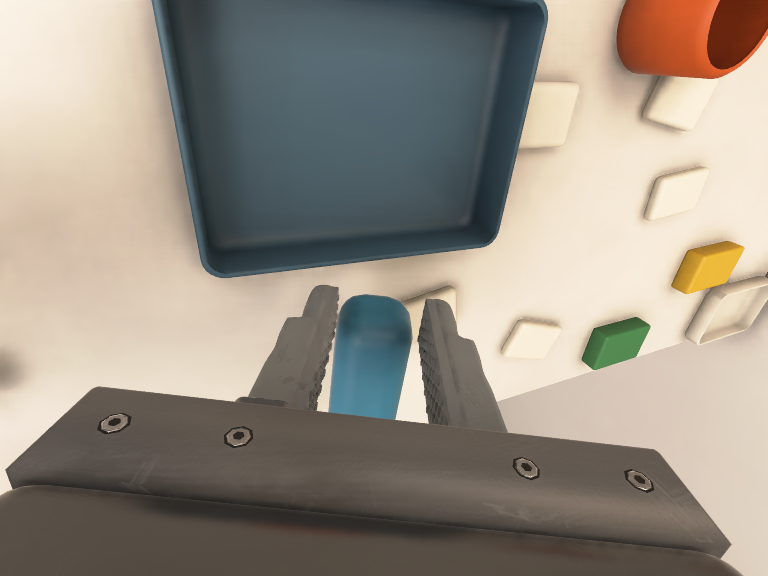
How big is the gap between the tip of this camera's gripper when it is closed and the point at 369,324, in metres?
0.007

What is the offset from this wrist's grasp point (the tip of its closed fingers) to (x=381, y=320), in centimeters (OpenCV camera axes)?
(0.1, 0.3, 0.3)

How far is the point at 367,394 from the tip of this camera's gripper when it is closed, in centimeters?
4.1

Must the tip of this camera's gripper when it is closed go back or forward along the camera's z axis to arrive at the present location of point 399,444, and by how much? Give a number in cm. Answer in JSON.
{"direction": "back", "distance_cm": 9.3}

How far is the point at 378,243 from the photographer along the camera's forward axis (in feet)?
0.71

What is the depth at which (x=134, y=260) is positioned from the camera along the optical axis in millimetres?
189

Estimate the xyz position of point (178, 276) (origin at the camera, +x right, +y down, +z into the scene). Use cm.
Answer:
(-10.5, -0.6, 20.0)

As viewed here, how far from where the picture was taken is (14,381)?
0.20 meters

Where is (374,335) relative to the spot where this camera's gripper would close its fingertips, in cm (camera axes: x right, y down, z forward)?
(-0.2, 0.9, 0.1)

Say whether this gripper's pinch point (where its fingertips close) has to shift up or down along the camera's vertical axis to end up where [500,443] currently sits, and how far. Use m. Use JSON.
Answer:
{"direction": "down", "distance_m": 0.019}

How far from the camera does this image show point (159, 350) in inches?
8.53

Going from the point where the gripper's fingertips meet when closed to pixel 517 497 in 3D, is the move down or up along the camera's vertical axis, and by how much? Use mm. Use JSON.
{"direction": "down", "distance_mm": 23}

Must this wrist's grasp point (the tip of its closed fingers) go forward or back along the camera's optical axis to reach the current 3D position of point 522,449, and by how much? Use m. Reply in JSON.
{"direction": "back", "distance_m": 0.090}

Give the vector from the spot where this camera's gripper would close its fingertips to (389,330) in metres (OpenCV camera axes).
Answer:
(0.004, 0.007, 0.002)

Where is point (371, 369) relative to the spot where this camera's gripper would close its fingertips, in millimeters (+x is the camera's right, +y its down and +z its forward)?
(-4, 25, 7)

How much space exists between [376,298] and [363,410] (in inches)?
2.08

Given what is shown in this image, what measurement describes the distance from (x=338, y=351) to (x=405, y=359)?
0.03 meters

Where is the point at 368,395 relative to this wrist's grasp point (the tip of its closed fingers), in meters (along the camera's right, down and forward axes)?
(-0.005, 0.038, 0.014)

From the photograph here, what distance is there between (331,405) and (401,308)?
5.9 cm

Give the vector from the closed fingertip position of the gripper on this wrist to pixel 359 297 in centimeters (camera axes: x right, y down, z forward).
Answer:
(-1.0, -0.6, 1.7)
